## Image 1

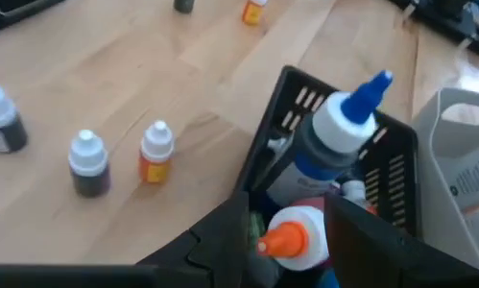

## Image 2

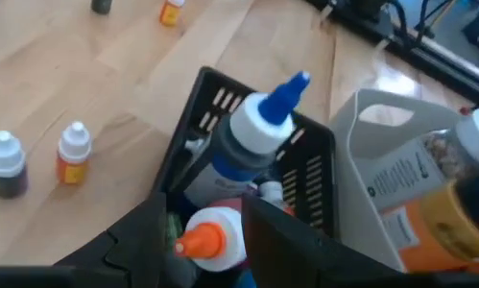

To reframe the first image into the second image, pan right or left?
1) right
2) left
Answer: 1
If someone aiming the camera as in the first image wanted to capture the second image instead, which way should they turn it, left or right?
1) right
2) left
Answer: 1
